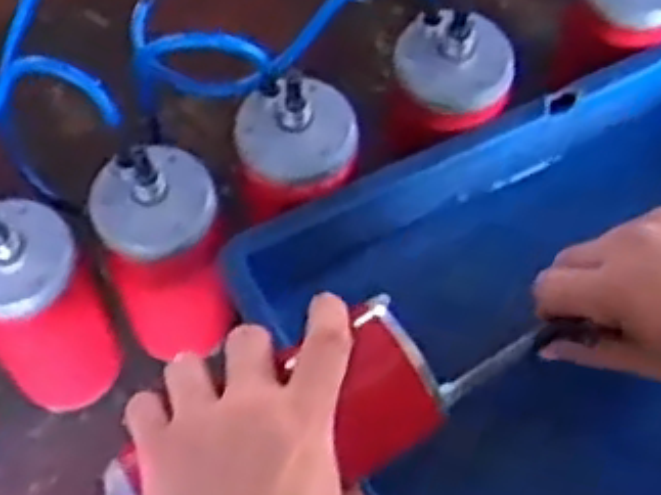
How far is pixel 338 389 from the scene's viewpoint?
0.558m

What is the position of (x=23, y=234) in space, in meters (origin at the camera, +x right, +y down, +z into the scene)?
(-0.179, -0.008, 0.662)

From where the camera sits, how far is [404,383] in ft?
1.889

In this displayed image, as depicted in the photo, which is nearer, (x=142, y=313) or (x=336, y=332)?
(x=336, y=332)

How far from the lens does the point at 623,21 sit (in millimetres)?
752

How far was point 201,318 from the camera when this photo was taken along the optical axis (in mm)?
775

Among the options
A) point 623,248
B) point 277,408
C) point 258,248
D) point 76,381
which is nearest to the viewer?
point 277,408

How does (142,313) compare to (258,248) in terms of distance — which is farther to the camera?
(142,313)

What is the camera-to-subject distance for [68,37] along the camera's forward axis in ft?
3.109

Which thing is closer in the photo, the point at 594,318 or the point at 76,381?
the point at 594,318

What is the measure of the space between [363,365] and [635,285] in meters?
0.144

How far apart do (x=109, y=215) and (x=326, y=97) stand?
15.0 centimetres

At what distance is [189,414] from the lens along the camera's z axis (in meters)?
0.550

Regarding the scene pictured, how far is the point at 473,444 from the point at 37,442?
0.986 feet

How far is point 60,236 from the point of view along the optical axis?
26.40 inches

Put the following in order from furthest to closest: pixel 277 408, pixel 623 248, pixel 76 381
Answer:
1. pixel 76 381
2. pixel 623 248
3. pixel 277 408

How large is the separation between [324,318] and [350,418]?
0.053 m

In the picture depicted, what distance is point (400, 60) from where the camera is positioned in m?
0.731

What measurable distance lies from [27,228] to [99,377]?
5.65 inches

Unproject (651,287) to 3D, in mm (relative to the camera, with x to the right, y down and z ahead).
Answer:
(162, 20, 583)

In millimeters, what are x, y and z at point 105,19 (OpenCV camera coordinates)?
(-189, -191, 959)

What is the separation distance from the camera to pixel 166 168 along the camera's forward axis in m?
0.687

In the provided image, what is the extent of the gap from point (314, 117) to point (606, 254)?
20.0 centimetres
